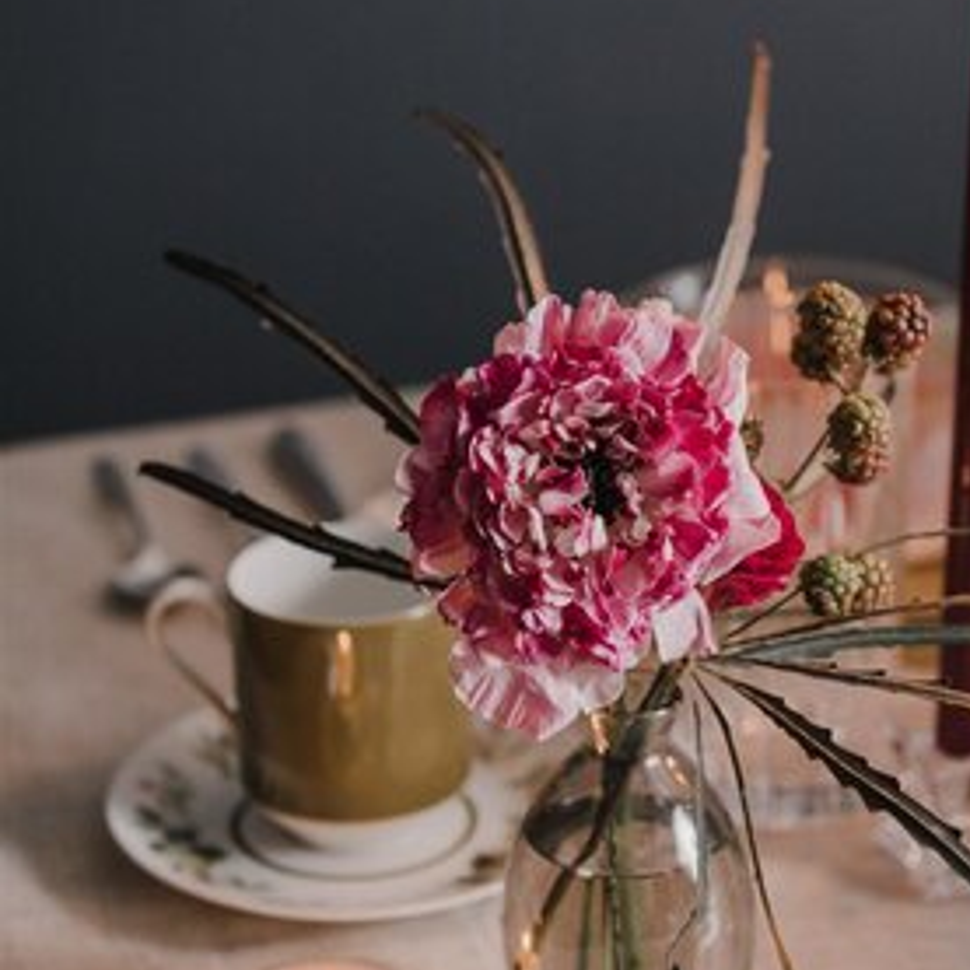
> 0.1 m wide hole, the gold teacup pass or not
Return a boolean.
True
